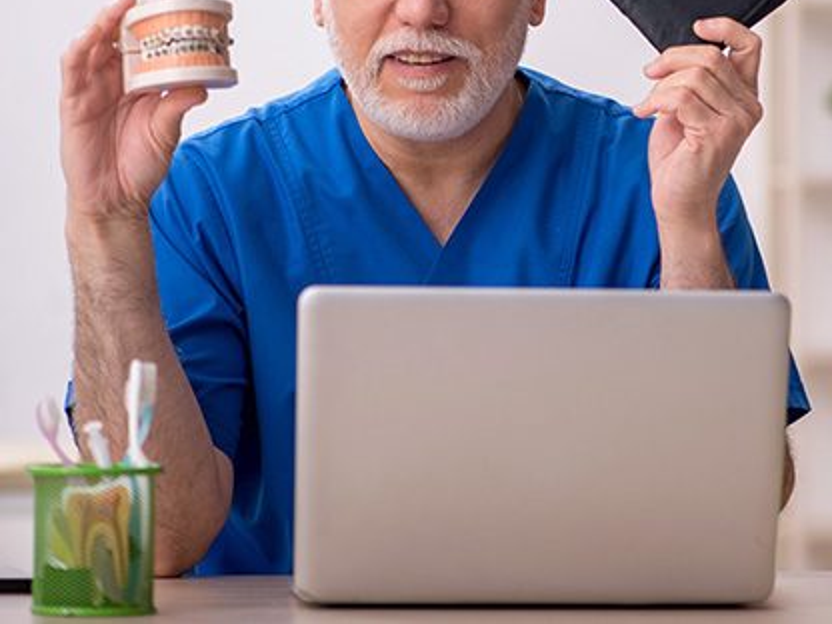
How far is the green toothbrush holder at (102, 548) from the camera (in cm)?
208.9
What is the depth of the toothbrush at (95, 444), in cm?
211.4
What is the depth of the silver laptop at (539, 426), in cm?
207.6
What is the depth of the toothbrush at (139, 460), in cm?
211.8
